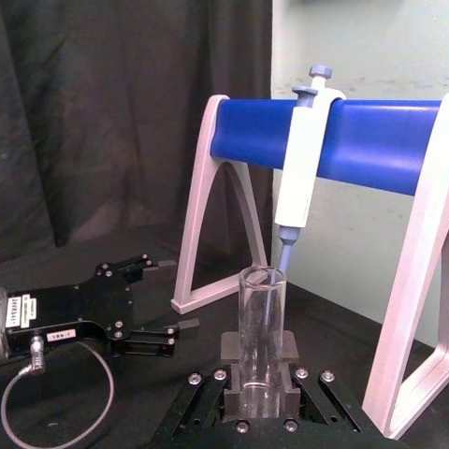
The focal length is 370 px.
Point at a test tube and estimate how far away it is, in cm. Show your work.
Location: (255, 397)
Opposite edges: (239, 341), (280, 343)
Span in the image = sqrt((280 - 239)**2 + (343 - 341)**2) = 41 px
Physical span ~ 1.6 cm
Depth = focal length * physical span / span in the image = 370 * 1.6 / 41 = 14.4 cm
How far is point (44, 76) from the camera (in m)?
0.626
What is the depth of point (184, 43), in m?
0.737
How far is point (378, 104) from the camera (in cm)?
29.0
